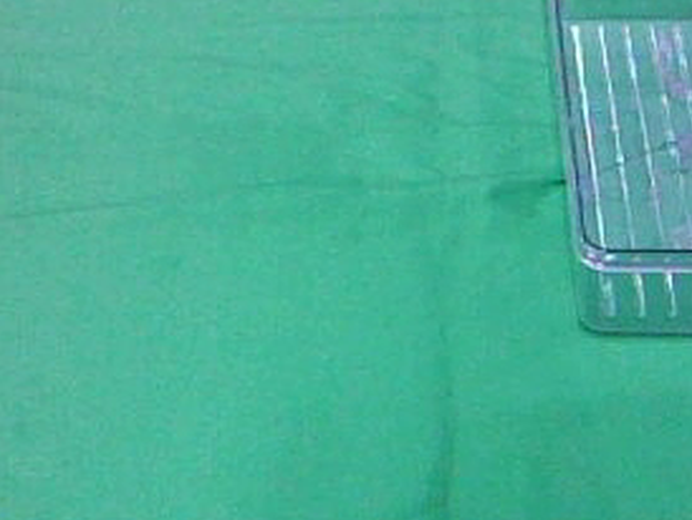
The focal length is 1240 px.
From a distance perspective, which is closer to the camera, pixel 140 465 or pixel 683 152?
pixel 140 465

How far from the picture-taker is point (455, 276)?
1.504 feet

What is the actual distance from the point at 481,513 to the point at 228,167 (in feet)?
0.590

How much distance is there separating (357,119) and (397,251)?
0.240 feet

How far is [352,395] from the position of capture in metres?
0.426

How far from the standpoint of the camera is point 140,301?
1.493ft

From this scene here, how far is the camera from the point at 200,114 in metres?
0.517

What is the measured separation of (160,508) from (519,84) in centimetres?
23.7

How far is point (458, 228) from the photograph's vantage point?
474 mm

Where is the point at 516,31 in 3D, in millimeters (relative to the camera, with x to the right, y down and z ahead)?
(75, -100, 545)

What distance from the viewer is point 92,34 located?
0.552 meters

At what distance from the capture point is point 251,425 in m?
0.420

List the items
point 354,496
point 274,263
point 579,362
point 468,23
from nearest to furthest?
point 354,496 < point 579,362 < point 274,263 < point 468,23

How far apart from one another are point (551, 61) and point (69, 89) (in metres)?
0.202

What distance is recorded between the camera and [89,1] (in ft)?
1.863

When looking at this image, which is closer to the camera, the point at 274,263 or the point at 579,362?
the point at 579,362

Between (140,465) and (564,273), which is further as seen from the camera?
(564,273)

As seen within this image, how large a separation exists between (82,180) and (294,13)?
0.129 m

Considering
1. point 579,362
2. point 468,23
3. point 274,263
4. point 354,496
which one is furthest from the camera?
point 468,23

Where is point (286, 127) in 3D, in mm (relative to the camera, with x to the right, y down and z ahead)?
(-24, -54, 511)

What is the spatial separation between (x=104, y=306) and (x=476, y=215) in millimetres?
143

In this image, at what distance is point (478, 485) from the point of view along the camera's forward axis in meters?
0.402

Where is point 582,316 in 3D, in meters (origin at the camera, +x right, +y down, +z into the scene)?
(0.085, 0.020, 0.444)
